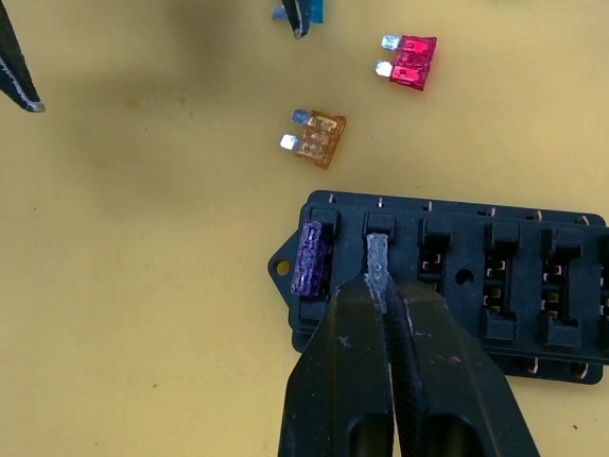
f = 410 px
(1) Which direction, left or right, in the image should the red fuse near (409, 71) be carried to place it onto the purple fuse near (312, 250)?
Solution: left
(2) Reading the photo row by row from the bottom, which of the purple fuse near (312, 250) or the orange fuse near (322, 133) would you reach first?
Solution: the purple fuse
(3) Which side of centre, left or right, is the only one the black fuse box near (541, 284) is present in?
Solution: right
